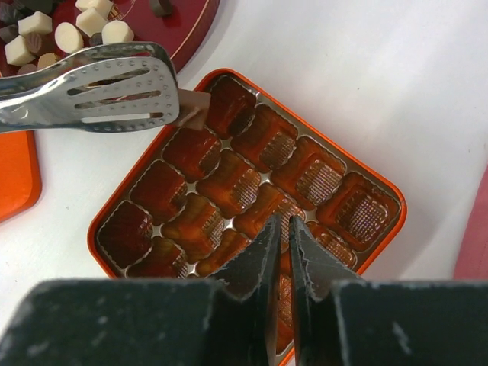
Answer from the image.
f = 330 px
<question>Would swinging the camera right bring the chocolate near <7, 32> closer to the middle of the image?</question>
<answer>No.</answer>
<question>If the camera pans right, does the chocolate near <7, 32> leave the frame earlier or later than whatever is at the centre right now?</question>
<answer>Earlier.</answer>
